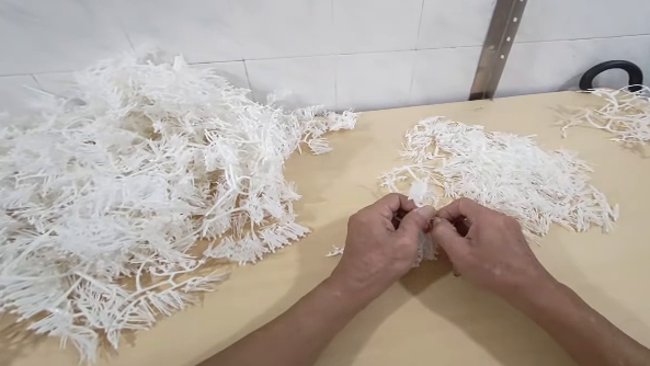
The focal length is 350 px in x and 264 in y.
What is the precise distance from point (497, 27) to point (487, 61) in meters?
0.086

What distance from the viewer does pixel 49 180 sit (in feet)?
1.349

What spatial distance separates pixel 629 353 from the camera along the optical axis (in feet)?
0.930

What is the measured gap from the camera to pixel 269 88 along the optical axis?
58.1cm

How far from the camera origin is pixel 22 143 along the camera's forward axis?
43.5 centimetres

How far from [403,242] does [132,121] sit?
38.4 cm

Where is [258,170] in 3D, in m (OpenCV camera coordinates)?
(-0.080, -0.023, 0.444)

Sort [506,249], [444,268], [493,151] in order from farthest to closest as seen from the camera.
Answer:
1. [493,151]
2. [444,268]
3. [506,249]

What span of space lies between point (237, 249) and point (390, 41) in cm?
46.4

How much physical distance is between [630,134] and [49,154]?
2.764ft

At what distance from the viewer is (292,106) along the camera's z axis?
0.615m

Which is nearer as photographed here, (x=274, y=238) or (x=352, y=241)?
(x=352, y=241)

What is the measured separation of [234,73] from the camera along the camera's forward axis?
1.790ft

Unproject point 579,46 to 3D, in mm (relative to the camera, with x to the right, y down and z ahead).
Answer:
(516, -356, 597)

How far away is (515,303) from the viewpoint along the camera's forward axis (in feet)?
1.040

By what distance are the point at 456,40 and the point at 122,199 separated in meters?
0.578

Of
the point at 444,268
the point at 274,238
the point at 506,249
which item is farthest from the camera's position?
the point at 274,238

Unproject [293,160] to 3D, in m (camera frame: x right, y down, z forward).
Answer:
(-0.048, -0.049, 0.553)

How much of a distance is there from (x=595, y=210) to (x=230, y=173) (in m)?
0.463

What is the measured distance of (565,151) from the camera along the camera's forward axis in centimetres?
51.9

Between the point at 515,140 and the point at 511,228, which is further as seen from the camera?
the point at 515,140

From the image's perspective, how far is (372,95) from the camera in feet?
2.067
